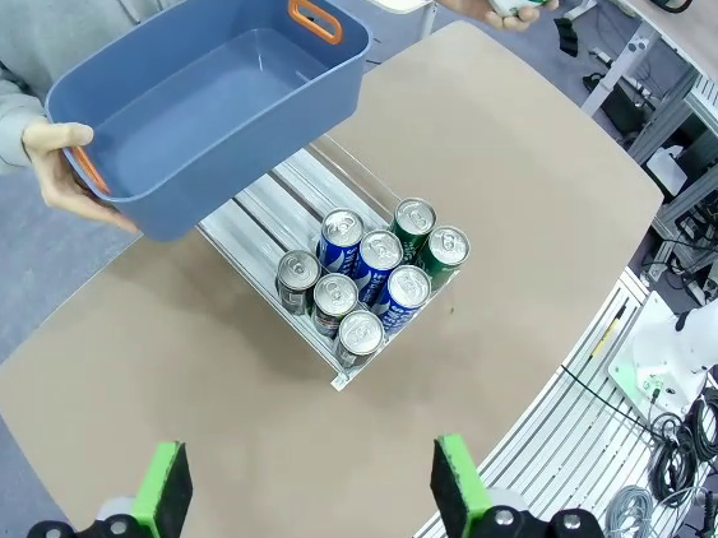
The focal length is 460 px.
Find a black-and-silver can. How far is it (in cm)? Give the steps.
Position in the image: (300, 268)
Edge pixels: (277, 282), (315, 282)
Span in the image = 315 − 277 = 38 px
True span ≈ 4.5 cm
Distance from the camera = focal length × true span / span in the image = 460 × 4.5 / 38 = 54.5 cm
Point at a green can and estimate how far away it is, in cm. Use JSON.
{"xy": [446, 249], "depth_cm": 53.3}
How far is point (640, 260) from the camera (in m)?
1.632
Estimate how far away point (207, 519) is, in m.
0.565
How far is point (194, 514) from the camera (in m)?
0.566
